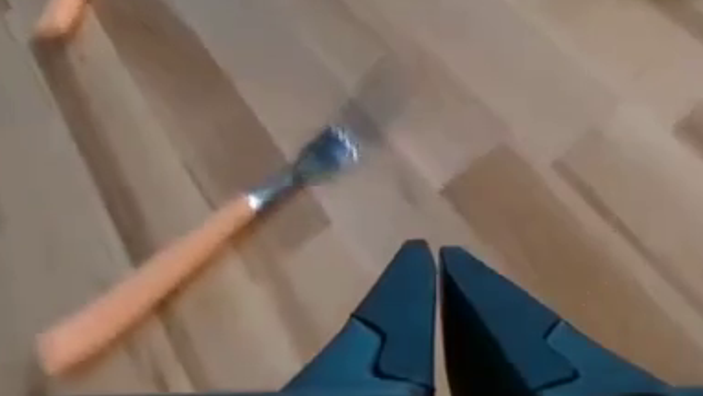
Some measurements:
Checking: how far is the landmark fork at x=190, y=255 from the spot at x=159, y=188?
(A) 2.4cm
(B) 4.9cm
B
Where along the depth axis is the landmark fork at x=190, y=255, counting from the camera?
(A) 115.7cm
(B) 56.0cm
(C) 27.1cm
C
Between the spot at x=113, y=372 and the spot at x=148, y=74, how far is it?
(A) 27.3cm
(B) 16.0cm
B
